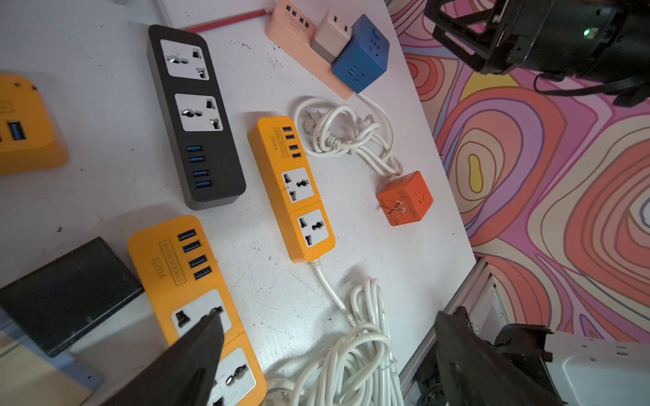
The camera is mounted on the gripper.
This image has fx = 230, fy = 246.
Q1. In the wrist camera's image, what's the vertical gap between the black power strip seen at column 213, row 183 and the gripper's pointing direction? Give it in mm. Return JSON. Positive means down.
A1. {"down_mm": -8}

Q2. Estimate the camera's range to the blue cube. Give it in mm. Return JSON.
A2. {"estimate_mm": 327}

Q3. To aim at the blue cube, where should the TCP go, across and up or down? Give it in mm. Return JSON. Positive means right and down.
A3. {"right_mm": 49, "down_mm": -102}

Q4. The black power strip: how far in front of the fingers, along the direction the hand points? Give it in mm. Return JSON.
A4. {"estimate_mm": 125}

